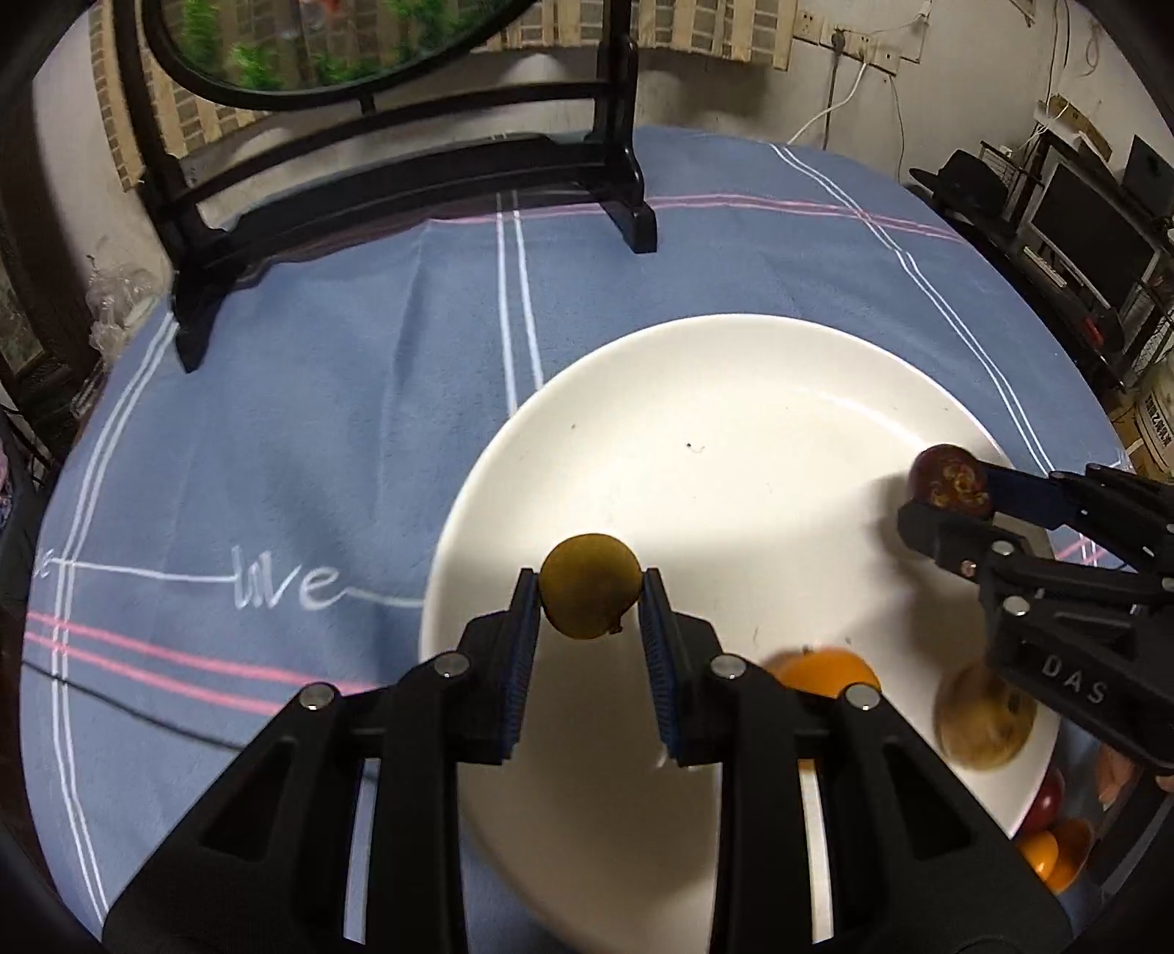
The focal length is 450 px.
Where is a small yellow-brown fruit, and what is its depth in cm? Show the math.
Pixel: (589, 585)
Edges: (582, 534), (601, 637)
Apparent size = √((601 − 582)² + (637 − 534)²) = 105 px
True size ≈ 2.8 cm
Depth = focal length × true size ÷ apparent size = 450 × 2.8 ÷ 105 = 12.0 cm
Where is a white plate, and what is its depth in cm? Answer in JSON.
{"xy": [720, 412], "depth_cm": 18.0}
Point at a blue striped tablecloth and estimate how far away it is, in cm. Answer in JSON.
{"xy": [294, 412], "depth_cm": 18.8}
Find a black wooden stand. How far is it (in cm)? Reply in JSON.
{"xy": [412, 169], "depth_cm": 25.0}
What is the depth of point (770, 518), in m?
0.162
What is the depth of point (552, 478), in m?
0.154
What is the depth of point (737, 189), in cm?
31.8
